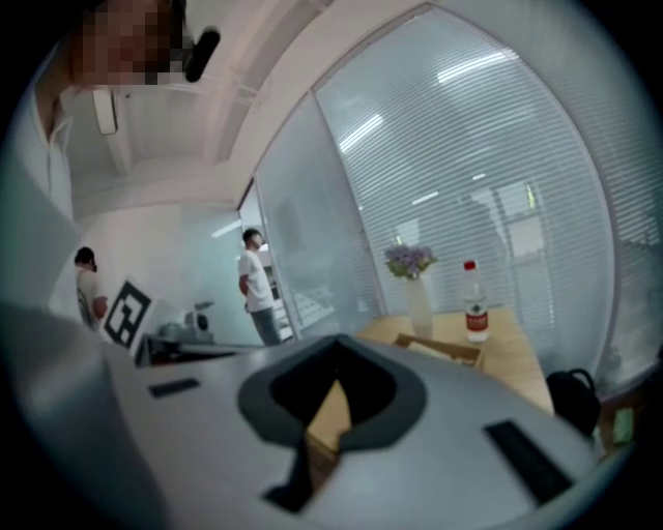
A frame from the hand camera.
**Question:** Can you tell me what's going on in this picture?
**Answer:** A fisheye view from a gripper shows a bright office with a few people standing around and a wooden table holding a vase of purple flowers and a bottle with a red cap.

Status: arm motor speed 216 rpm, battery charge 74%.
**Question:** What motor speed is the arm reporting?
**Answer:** 216 rpm

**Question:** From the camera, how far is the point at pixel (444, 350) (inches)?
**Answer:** 10.8

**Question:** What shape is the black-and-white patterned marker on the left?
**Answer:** Square

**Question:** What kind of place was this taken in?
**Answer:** An indoor office or lab

